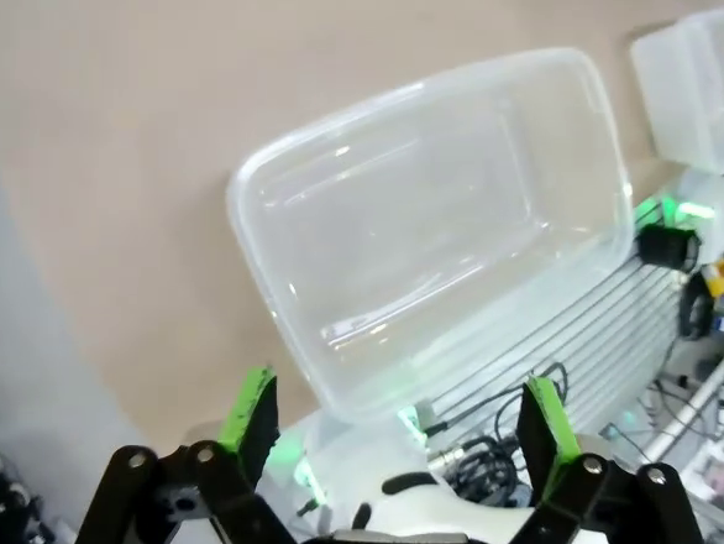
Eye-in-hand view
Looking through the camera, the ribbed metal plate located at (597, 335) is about 28 inches away.
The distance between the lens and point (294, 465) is 21 inches.
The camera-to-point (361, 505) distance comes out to 16 inches.
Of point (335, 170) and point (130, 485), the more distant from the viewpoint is point (335, 170).
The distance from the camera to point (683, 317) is 32 inches.
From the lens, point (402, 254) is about 16 inches away.
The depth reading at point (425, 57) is 15 inches.
